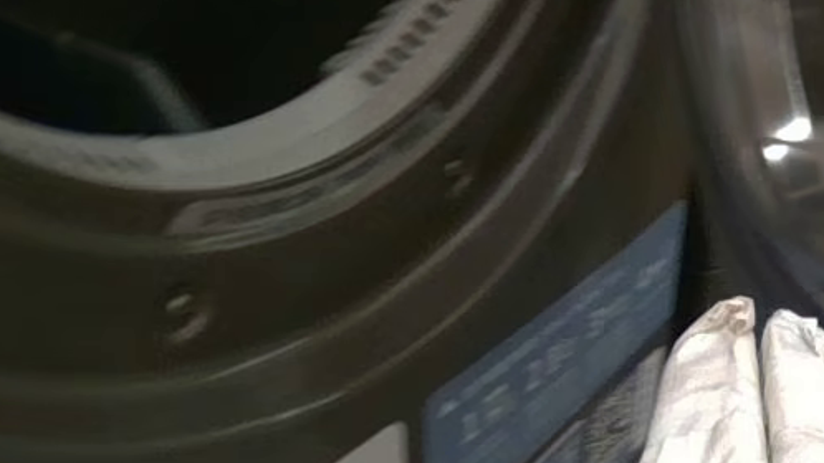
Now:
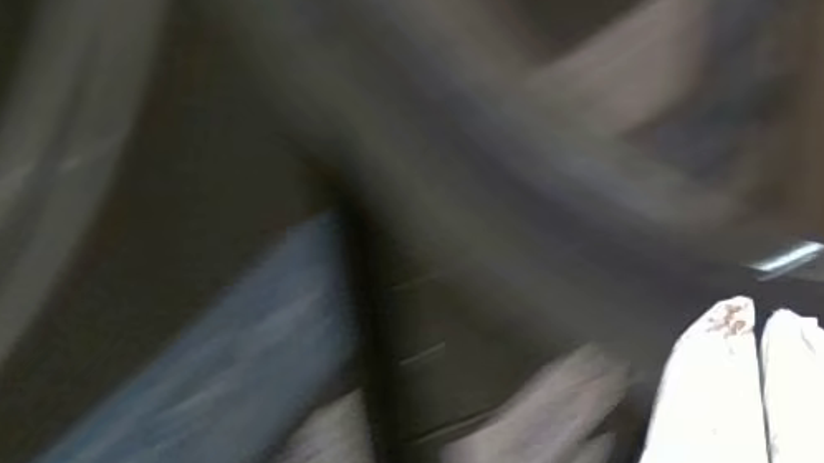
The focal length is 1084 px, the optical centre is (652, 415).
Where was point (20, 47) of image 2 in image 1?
[582, 36]
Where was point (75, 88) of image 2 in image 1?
[601, 70]
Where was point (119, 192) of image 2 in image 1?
[604, 148]
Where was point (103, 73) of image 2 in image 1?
[616, 63]
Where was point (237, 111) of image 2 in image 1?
[667, 108]
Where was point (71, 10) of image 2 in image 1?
[612, 17]
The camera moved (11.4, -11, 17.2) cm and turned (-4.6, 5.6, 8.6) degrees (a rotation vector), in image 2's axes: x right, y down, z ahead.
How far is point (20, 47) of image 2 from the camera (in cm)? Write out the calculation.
Same point in image 1: (582, 36)
Lens distortion: small
With the camera's turn undone = (582, 36) rotated by (4.6, -5.6, -8.6) degrees = (405, -47)
Disparity in x = 405 - 20 = 385 px
Pixels from centre = 405 - 652 = -247 px
Depth = (focal length × move right - pixels from centre × move ahead) / disparity = (1084 × 11.4 - (-247) × 17.2) / 385 = (12357.6 - (-4248.4)) / 385 = 16606 / 385 = 43.1 cm
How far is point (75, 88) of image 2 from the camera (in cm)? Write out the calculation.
Same point in image 1: (601, 70)
Lens distortion: small
With the camera's turn undone = (601, 70) rotated by (4.6, -5.6, -8.6) degrees = (431, -13)
Disparity in x = 431 - 75 = 356 px
Pixels from centre = 431 - 652 = -221 px
Depth = (focal length × move right - pixels from centre × move ahead) / disparity = (1084 × 11.4 - (-221) × 17.2) / 356 = (12357.6 - (-3801.2)) / 356 = 16158.8 / 356 = 45.4 cm
